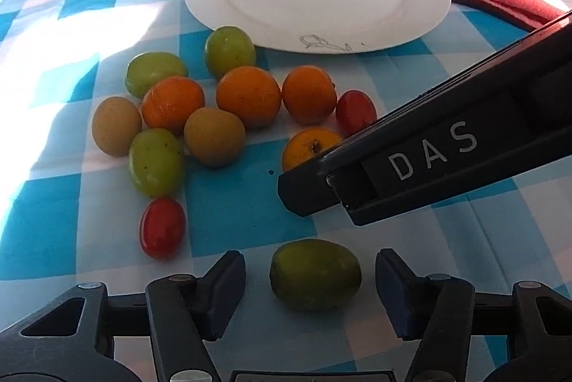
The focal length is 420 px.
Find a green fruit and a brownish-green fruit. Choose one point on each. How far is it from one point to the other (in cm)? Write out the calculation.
Green fruit: pixel (311, 273), depth ≈ 14.6 cm
Brownish-green fruit: pixel (212, 133), depth ≈ 18.6 cm
Gap across the image ≈ 7.0 cm
Depth gap = 18.6 - 14.6 = 4.0 cm
Straight-line distance = √(gap across the image² + depth gap²) = √(7.0² + 4.0²) = 8.1 cm
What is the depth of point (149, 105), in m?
0.192
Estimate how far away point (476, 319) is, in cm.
9.1
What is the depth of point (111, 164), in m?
0.196
